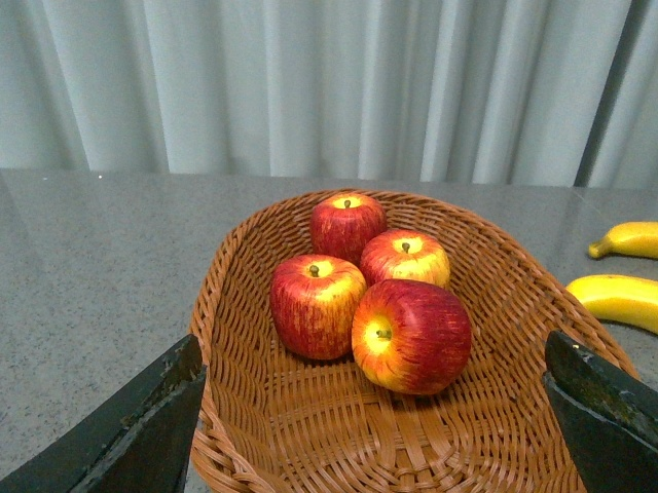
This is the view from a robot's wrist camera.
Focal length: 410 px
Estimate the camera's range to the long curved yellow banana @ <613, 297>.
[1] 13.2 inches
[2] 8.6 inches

1

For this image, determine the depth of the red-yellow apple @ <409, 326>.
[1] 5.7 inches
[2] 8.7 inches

2

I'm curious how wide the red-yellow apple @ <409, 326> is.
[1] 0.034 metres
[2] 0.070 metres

2

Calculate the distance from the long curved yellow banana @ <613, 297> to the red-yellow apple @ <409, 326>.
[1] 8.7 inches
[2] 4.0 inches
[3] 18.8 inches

1

